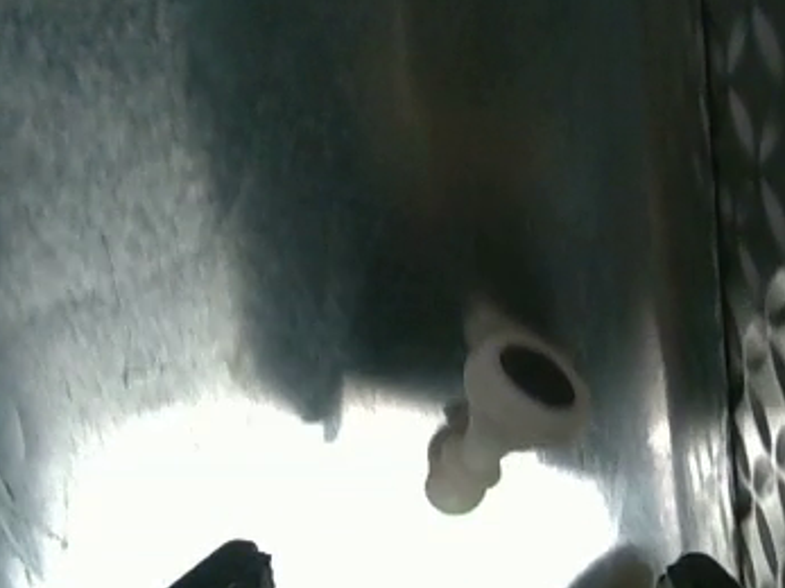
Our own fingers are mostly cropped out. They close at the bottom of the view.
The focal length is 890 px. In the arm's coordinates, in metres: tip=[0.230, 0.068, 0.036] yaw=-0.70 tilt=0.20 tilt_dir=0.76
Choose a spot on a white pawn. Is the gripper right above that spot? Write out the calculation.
White pawn: pixel (525, 396)
Going straight down, the gripper lands at: (473, 487)
Error right in the picture ≈ 0.006 m
Error up in the picture ≈ 0.018 m
Picture right, in the arm's axes = (cos(yaw), sin(yaw)) = (cos(-0.70), sin(-0.70)) = (0.765, -0.644)
Picture up, in the arm's axes = (-sin(yaw), cos(yaw)) = (0.644, 0.765)
Move = error right × picture right + error up × picture up = 0.006 × (0.765, -0.644) + 0.018 × (0.644, 0.765) = (0.016, 0.010) m
New position = tip + move = (0.230, 0.068) + (0.016, 0.010) = (0.246, 0.078) m
Distance to move = √(0.016² + 0.010²) = 0.019 m
Lined up (within 0.02 m)? 0.019 < 0.02, so yes
